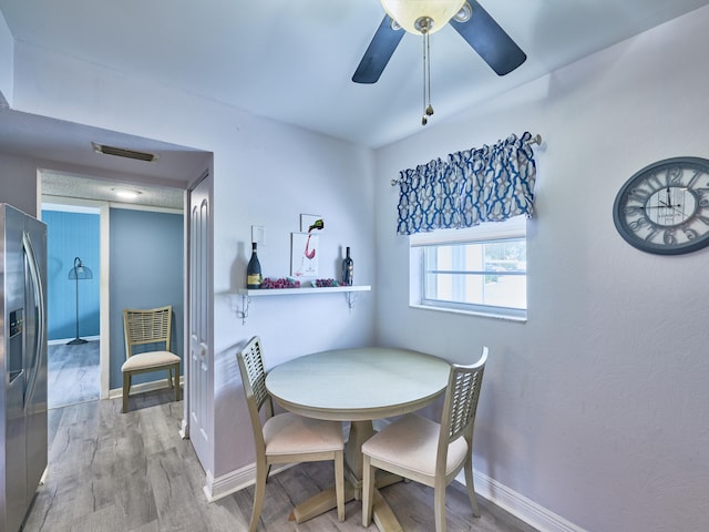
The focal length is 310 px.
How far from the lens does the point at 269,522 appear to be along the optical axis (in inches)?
67.4

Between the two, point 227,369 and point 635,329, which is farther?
point 227,369

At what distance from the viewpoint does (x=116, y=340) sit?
3.44m

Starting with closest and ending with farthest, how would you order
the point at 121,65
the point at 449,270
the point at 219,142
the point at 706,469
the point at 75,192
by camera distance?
the point at 706,469, the point at 121,65, the point at 219,142, the point at 449,270, the point at 75,192

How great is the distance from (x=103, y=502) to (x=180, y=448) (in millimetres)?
592

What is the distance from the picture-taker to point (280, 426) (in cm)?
185

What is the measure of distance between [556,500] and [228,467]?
188 cm

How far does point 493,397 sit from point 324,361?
111cm

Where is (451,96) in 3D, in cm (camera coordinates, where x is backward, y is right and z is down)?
(-190, 59, -102)

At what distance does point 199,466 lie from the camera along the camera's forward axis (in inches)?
87.4

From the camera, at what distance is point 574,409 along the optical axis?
1.58 m

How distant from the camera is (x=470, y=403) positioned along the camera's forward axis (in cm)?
162

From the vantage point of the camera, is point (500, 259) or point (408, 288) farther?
point (408, 288)

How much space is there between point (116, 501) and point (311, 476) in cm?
116

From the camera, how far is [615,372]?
1449mm

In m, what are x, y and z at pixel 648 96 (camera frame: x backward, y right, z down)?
(-1.37, 1.28, -0.74)

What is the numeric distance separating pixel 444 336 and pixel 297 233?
1.29m

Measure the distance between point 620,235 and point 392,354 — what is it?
61.3 inches

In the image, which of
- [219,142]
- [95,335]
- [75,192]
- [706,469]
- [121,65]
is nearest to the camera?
[706,469]

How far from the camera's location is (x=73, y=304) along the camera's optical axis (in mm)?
5598

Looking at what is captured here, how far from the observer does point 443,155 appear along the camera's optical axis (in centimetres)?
222

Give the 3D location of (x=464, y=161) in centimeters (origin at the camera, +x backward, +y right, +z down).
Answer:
(-201, 71, -67)

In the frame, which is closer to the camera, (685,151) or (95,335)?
(685,151)
